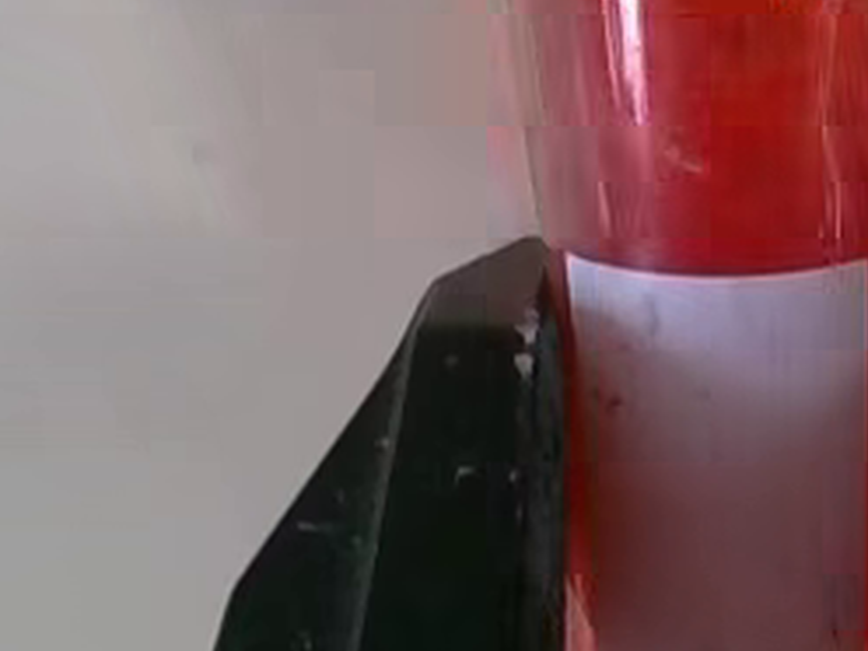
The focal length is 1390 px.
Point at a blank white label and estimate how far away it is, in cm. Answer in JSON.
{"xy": [719, 383], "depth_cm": 8.2}
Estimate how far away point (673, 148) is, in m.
0.082
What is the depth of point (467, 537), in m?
0.067
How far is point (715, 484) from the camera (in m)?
0.084
